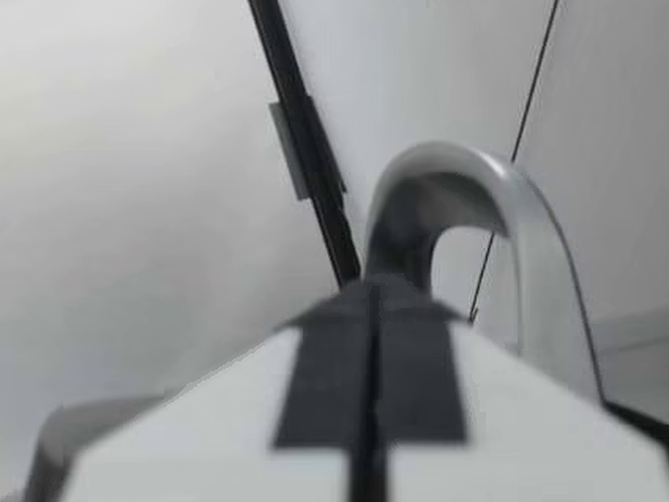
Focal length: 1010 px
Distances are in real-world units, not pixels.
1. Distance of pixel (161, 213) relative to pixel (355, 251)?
About 162mm.
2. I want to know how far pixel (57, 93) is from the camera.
796mm from the camera.
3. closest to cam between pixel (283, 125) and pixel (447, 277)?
Pixel (447, 277) sits closer.
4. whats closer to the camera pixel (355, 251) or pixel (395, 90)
Pixel (395, 90) is nearer.
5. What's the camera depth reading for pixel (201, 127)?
Roughly 807mm.
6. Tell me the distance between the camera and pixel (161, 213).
Pixel (161, 213) sits about 831mm away.
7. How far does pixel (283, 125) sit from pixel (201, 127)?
Looks like 66mm.
